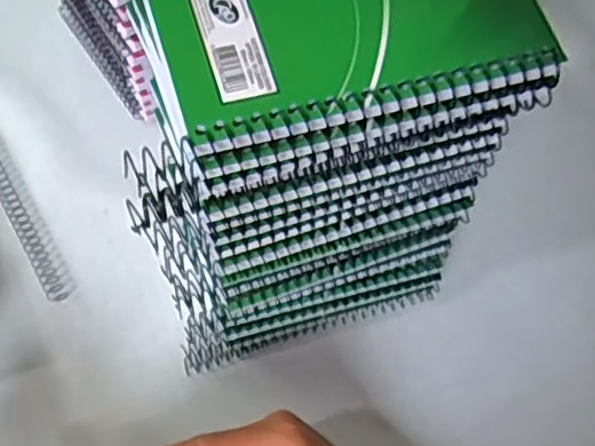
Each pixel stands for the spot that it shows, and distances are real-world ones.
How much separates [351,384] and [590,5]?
371mm

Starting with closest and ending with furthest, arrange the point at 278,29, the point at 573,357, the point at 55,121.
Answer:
the point at 278,29
the point at 573,357
the point at 55,121

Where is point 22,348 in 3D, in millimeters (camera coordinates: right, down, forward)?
(-170, 77, 401)

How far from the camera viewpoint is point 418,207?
33.8cm

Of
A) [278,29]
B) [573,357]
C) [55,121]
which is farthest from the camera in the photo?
[55,121]

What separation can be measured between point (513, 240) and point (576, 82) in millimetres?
153

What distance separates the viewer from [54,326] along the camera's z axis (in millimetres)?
409

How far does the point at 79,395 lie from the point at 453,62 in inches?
10.84

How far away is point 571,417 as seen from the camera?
407 mm

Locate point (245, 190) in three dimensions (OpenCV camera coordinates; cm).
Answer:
(-2.2, -1.2, 28.0)

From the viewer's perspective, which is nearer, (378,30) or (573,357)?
(378,30)

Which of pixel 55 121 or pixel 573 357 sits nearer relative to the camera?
pixel 573 357

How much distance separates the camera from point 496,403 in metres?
0.410

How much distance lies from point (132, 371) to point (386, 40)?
24.6cm

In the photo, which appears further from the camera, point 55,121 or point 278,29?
point 55,121

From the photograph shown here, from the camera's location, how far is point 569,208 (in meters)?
0.498

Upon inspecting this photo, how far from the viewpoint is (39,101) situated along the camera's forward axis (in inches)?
19.13

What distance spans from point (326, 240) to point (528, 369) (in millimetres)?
174

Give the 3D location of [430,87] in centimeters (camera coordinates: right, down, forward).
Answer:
(4.2, -4.3, 24.3)

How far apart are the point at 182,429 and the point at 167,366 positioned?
0.040m

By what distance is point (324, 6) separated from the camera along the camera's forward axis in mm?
256

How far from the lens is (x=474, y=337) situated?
0.432 meters

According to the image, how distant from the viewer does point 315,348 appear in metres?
0.409
